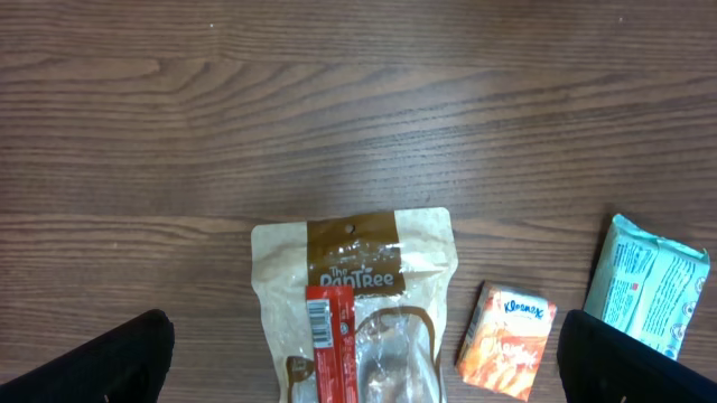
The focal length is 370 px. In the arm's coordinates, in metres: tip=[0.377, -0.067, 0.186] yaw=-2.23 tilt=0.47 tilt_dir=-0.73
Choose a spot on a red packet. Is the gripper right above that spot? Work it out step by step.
Red packet: pixel (329, 300)
Spot straight below the gripper: (349, 251)
Offset right in the image: about -0.014 m
Offset up in the image: about -0.032 m
Image right, in the arm's axes = (cos(yaw), sin(yaw)) = (cos(-2.23), sin(-2.23)) = (-0.612, -0.790)
Image up, in the arm's axes = (-sin(yaw), cos(yaw)) = (0.790, -0.612)
Move = offset right * image right + offset up * image up = -0.014 * (-0.612, -0.790) + (-0.032) * (0.790, -0.612) = (-0.017, 0.031) m
Goal = tip + move = (0.377, -0.067) + (-0.017, 0.031) = (0.360, -0.036) m
Length of the move = sqrt((-0.017)^2 + 0.031^2) = 0.035 m
Lined up (within 0.02 m)? 0.035 >= 0.02, so no
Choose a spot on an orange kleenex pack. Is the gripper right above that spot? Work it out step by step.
Orange kleenex pack: pixel (513, 315)
Spot straight below the gripper: (349, 251)
Offset right in the image: about 0.120 m
Offset up in the image: about -0.045 m
Image right, in the arm's axes = (cos(yaw), sin(yaw)) = (cos(-2.23), sin(-2.23)) = (-0.612, -0.790)
Image up, in the arm's axes = (-sin(yaw), cos(yaw)) = (0.790, -0.612)
Move = offset right * image right + offset up * image up = 0.120 * (-0.612, -0.790) + (-0.045) * (0.790, -0.612) = (-0.109, -0.067) m
Goal = tip + move = (0.377, -0.067) + (-0.109, -0.067) = (0.268, -0.134) m
Length of the move = sqrt((-0.109)^2 + (-0.067)^2) = 0.128 m
Lined up (within 0.02 m)? 0.128 >= 0.02, so no
